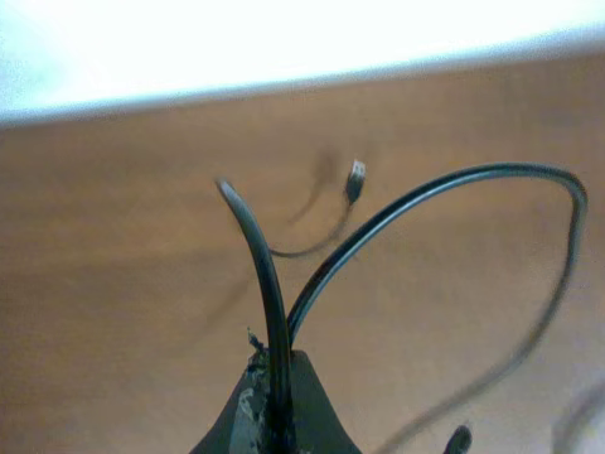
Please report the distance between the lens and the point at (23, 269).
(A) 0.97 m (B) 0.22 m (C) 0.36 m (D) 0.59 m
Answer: (C)
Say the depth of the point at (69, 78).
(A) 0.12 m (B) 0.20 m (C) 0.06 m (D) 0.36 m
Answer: (D)
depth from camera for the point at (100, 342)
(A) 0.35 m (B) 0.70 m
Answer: (A)
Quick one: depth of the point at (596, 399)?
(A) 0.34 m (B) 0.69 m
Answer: (A)
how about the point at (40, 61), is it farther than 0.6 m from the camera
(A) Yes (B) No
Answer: (B)
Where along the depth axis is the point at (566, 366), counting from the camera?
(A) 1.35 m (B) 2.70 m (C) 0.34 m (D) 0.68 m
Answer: (C)
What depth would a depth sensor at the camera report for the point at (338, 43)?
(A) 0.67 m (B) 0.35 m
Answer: (B)
